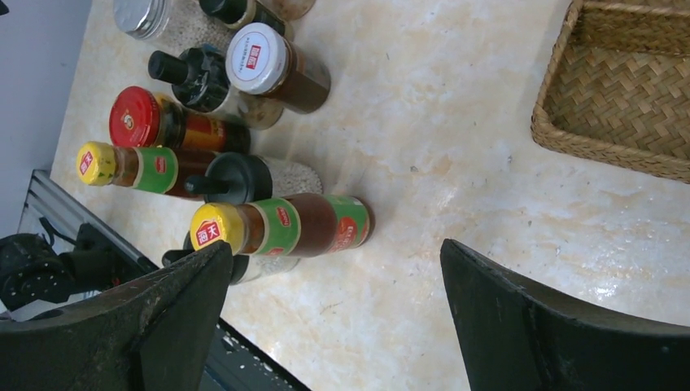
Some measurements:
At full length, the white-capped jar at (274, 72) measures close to 10.7 centimeters.
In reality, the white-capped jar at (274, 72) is 5.6 centimeters wide.
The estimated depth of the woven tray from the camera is 26.8 centimeters.
